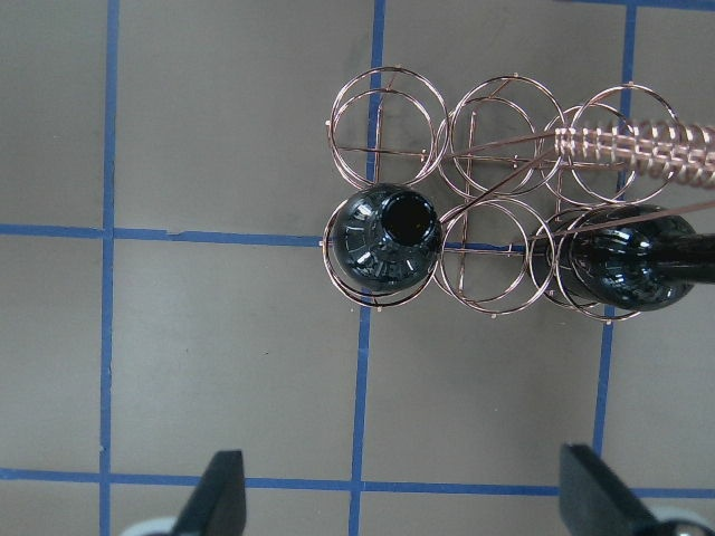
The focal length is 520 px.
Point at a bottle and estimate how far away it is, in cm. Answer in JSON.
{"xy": [388, 228], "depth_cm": 23.7}
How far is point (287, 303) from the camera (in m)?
0.49
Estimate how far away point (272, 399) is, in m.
0.50
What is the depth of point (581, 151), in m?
0.18
